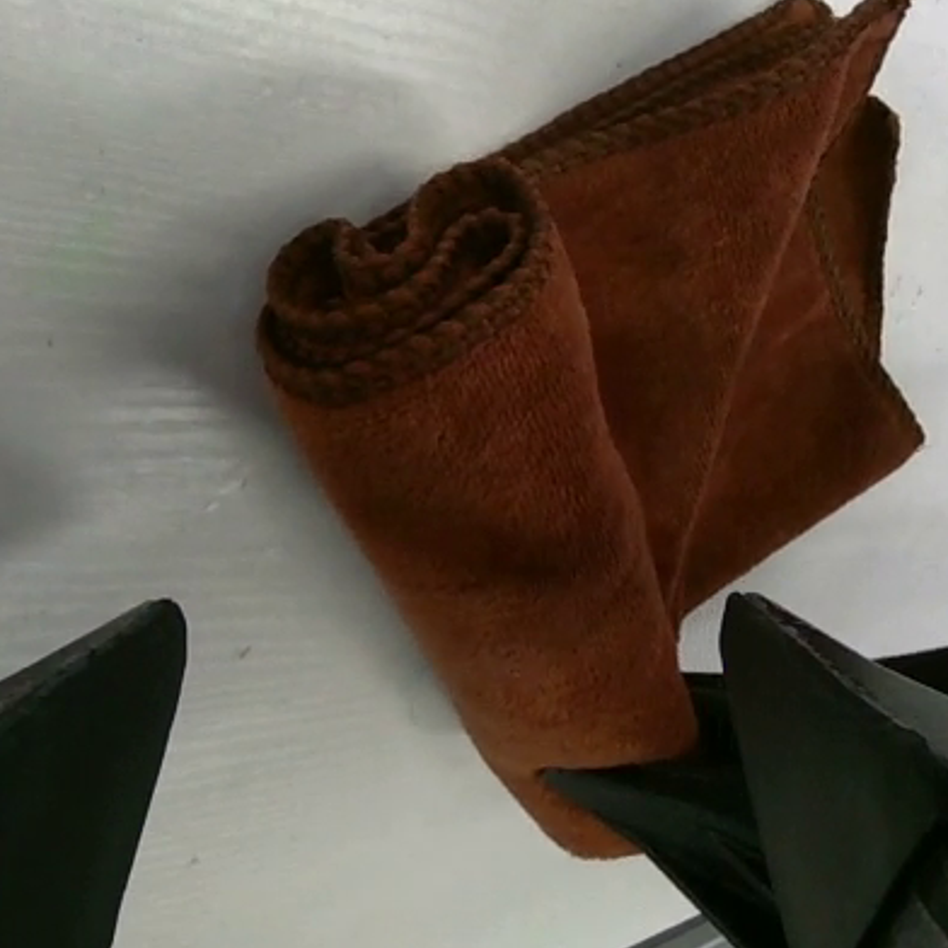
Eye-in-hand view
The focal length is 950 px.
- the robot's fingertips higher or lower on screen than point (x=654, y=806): higher
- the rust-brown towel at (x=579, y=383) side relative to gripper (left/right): right
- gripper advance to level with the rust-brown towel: 0.033 m
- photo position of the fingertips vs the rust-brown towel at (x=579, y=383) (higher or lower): lower
